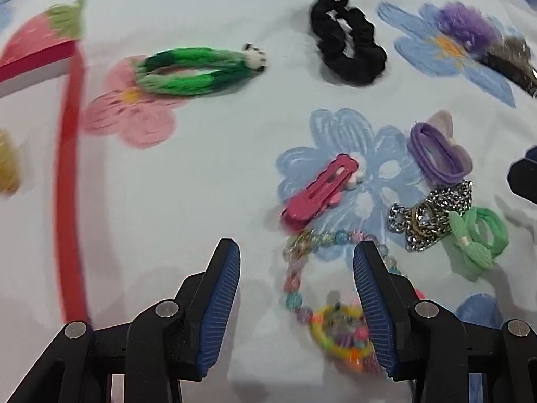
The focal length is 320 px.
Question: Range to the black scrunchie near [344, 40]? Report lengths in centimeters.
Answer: 23 centimeters

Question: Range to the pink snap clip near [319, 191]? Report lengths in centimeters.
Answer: 18 centimeters

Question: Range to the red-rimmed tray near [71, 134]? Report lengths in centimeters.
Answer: 16 centimeters

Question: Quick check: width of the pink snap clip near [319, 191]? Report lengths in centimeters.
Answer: 2 centimeters

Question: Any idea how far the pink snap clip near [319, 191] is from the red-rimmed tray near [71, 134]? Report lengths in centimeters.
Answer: 15 centimeters

